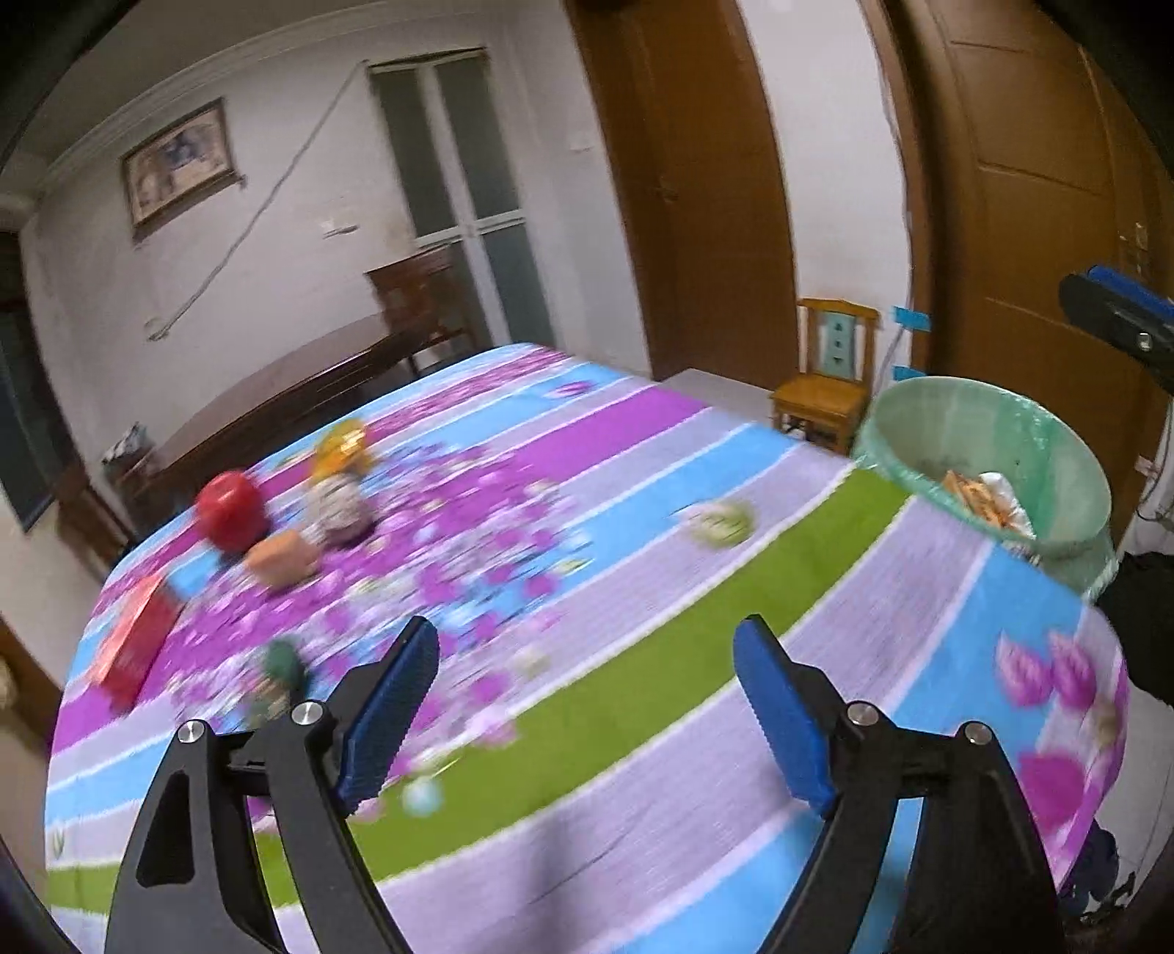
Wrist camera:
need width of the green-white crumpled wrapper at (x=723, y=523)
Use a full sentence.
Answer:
For the green-white crumpled wrapper at (x=723, y=523), the width is 0.042 m.
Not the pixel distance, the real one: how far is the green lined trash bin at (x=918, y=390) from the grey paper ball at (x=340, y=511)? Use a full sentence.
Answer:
The estimated distance from the grey paper ball at (x=340, y=511) to the green lined trash bin at (x=918, y=390) is 0.515 m.
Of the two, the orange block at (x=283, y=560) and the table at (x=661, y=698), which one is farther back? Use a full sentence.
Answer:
Of the orange block at (x=283, y=560) and the table at (x=661, y=698), the more distant from the viewpoint is the orange block.
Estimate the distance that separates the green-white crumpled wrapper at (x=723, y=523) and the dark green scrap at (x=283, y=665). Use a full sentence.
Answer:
The actual distance between the green-white crumpled wrapper at (x=723, y=523) and the dark green scrap at (x=283, y=665) is close to 0.256 m.
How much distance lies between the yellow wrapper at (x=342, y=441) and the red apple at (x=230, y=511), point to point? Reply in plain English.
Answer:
Straight-line distance, the yellow wrapper at (x=342, y=441) to the red apple at (x=230, y=511): 0.131 m.
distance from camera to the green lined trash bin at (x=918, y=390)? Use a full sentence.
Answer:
As far as I can tell, the green lined trash bin at (x=918, y=390) is 0.335 m from the camera.
